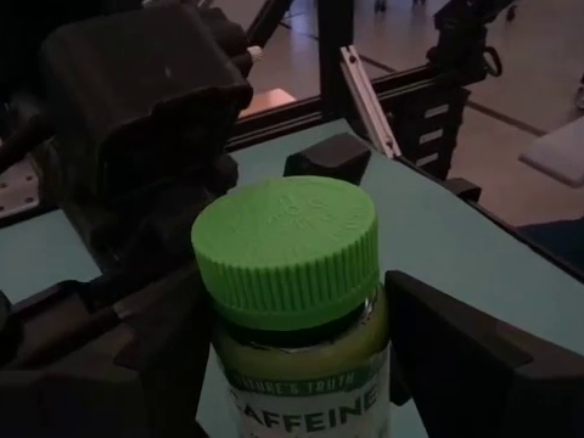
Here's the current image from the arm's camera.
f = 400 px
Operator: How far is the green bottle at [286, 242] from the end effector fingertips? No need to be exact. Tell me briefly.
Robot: The green bottle at [286, 242] is located 4 centimetres from the end effector's fingertips.
